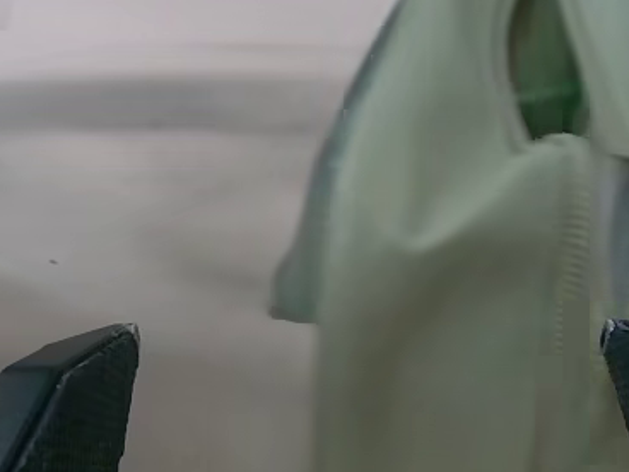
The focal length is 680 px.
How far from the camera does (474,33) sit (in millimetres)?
175

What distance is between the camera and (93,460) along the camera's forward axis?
0.08m

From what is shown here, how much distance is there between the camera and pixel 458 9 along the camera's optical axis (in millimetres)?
177

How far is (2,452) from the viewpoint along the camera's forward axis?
2.52 inches

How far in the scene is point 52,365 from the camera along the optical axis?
7.8 cm

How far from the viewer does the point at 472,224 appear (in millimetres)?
141

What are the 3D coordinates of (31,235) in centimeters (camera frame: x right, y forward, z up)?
(-14.0, 33.1, 0.0)

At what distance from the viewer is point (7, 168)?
370 mm

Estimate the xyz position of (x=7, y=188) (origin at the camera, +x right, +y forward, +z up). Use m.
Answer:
(-0.163, 0.357, 0.025)

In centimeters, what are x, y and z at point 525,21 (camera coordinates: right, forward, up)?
(5.7, 18.5, 5.8)

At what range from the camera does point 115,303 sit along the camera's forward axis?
298mm

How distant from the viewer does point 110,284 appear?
0.31 metres
